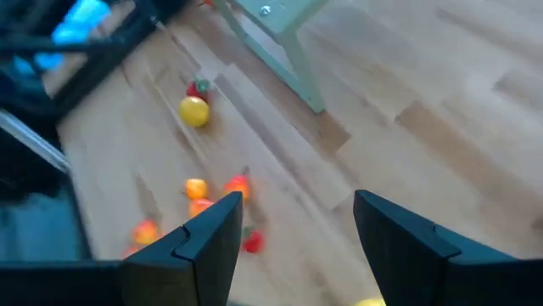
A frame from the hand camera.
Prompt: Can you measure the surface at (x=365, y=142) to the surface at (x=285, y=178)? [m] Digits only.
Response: 0.105

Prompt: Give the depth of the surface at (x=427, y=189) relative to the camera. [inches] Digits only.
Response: 11.1

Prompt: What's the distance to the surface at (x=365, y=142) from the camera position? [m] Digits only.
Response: 0.320

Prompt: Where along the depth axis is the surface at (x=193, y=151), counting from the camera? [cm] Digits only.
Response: 41.2

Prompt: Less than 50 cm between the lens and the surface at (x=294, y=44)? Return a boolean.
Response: true

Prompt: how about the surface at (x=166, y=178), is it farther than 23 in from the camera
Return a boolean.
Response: false

